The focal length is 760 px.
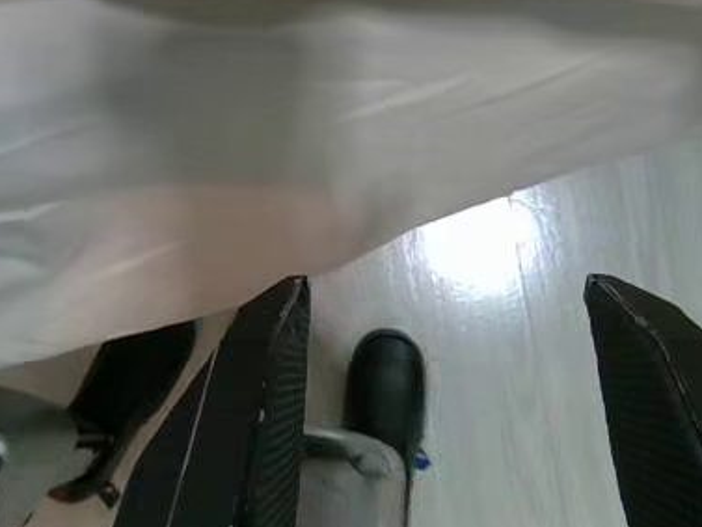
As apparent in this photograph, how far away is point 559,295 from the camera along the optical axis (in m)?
0.64

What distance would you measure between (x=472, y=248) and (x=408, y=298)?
0.225ft

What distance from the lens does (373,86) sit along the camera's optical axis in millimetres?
208

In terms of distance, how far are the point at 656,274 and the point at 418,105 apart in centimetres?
49.3

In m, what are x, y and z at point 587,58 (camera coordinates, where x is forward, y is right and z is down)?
(0.216, 0.070, -0.060)

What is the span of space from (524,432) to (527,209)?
0.623ft

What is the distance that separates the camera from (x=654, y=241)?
2.099 feet

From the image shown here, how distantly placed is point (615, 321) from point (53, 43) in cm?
13.6

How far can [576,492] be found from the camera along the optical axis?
0.66 meters

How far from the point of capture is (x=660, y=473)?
0.276ft

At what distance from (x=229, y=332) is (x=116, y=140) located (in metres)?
0.12

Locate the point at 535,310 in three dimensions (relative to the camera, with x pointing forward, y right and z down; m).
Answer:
(0.645, 0.158, 0.039)

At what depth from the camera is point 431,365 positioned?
64.8cm

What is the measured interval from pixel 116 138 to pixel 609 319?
0.449ft

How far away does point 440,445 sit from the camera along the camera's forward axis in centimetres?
65.2

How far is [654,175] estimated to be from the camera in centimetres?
63.7

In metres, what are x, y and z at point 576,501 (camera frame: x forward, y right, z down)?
(0.655, 0.193, 0.203)

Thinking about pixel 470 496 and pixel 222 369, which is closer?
pixel 222 369

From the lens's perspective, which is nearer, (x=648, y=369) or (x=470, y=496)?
(x=648, y=369)

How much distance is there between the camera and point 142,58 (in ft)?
0.59
